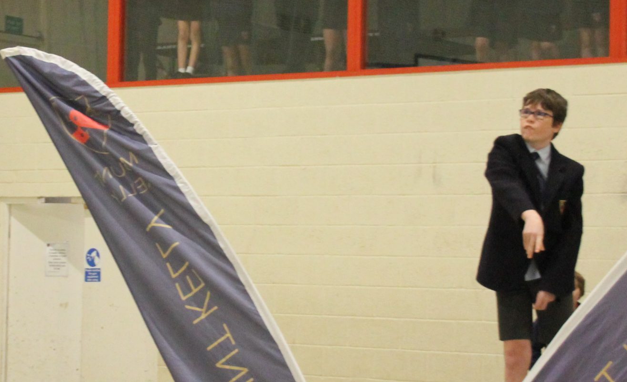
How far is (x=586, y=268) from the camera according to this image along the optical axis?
7.13 metres

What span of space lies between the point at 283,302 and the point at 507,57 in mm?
2142

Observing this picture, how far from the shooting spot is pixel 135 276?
12.4 ft

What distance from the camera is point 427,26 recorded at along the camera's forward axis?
7614mm

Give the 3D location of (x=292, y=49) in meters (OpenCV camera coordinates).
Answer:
(-0.14, -0.92, 8.04)

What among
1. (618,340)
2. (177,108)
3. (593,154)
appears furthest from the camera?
(177,108)

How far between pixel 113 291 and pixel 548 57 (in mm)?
3517

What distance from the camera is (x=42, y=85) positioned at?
3962 mm

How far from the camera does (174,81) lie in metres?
8.45

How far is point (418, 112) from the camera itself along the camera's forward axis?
7644mm

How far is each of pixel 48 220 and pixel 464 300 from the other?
333cm

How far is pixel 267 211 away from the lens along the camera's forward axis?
26.6 feet

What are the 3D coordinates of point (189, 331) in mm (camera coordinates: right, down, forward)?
(-371, 418, 3717)

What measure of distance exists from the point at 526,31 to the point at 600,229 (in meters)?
1.24

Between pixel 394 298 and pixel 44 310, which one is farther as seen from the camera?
pixel 44 310

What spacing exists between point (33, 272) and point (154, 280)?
565cm

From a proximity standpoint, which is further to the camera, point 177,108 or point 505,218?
point 177,108

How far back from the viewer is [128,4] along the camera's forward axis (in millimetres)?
8702

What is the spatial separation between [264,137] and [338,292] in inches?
44.5

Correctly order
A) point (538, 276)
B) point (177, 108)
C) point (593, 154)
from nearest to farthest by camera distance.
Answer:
point (538, 276), point (593, 154), point (177, 108)

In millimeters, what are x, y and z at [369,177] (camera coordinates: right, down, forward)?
(351, -86, 7799)

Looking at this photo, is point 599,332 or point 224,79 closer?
point 599,332

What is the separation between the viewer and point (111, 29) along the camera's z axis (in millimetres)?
8724
